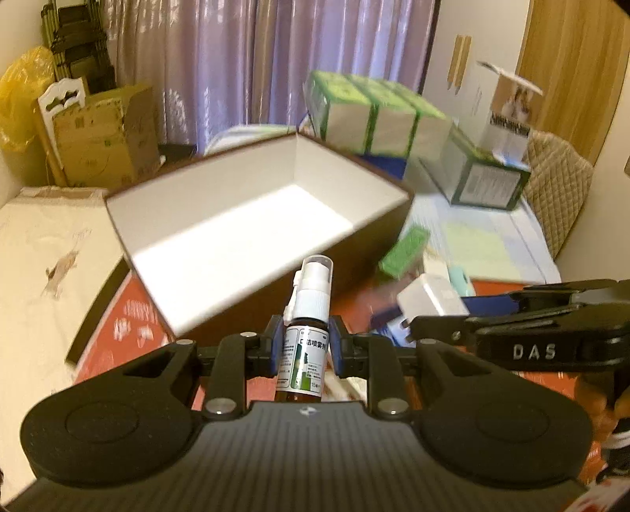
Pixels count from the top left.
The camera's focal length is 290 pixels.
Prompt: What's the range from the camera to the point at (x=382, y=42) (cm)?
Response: 115.4 centimetres.

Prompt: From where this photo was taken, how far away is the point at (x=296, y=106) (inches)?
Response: 57.0 inches.

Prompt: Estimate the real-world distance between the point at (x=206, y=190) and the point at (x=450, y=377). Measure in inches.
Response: 16.8 inches.

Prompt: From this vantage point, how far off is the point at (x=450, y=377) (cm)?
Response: 6.8 centimetres.

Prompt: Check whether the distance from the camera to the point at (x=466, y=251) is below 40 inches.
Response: Yes.

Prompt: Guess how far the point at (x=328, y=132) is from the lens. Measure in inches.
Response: 18.5 inches.

